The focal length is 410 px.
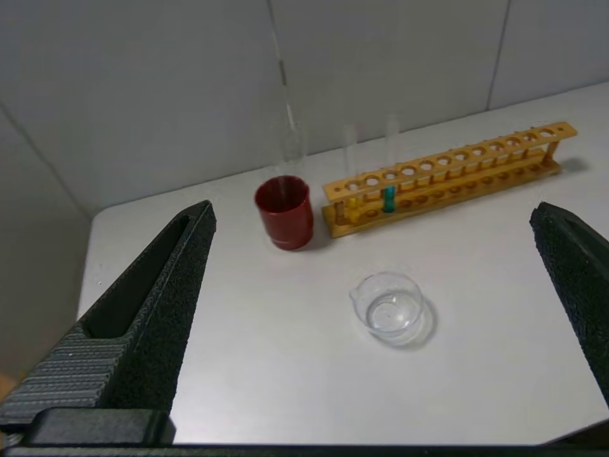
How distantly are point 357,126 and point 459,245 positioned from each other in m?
0.311

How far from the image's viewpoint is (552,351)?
0.464 metres

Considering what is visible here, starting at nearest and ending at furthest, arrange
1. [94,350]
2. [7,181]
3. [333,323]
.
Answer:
1. [94,350]
2. [333,323]
3. [7,181]

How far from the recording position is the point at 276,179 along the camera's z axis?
2.028 ft

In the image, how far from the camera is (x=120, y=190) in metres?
0.766

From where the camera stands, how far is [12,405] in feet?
0.226

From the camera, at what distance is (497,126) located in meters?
0.749

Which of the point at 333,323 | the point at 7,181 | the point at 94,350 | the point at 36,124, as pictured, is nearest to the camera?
the point at 94,350

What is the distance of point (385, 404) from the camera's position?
1.517ft

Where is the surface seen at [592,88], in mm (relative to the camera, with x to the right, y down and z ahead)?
(592, -288, 783)

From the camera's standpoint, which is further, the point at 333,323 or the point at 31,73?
the point at 31,73

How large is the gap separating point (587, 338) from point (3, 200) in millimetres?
867

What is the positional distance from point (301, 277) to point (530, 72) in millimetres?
602

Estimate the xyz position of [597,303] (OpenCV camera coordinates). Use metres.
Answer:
(0.066, 0.017, 0.086)

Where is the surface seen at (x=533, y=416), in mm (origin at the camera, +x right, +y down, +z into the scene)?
(250, 205, 424)

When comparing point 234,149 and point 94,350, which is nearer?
point 94,350

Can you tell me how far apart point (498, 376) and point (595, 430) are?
11.0cm

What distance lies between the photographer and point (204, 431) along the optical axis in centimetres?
48.0

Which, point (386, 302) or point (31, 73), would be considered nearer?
point (386, 302)

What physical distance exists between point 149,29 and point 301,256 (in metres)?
0.382

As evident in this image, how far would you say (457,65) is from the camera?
71.3 centimetres

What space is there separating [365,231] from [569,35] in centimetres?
54.5

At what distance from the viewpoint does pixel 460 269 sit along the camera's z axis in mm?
561
